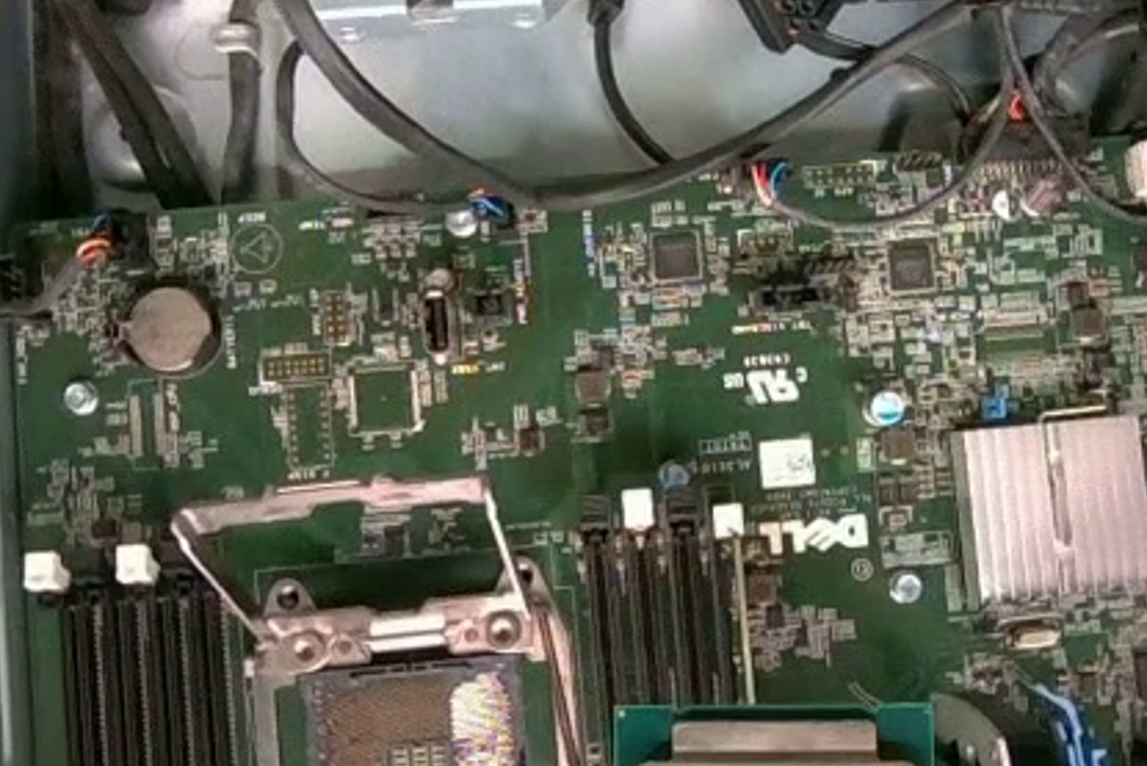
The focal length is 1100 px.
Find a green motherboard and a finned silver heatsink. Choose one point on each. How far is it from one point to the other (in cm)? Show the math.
Green motherboard: at (719, 413), depth ≈ 26.9 cm
Finned silver heatsink: at (1051, 510), depth ≈ 26.3 cm
Difference in the image plane ≈ 8.3 cm
Depth difference = 26.9 - 26.3 = 0.6 cm
Total distance = sqrt(difference in the image plane^2 + depth difference^2) = sqrt(8.3^2 + 0.6^2) = 8.3 cm
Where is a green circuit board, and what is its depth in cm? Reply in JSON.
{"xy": [684, 344], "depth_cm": 26.9}
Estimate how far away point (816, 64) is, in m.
0.29
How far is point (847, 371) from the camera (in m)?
0.27
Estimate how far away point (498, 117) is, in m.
0.28
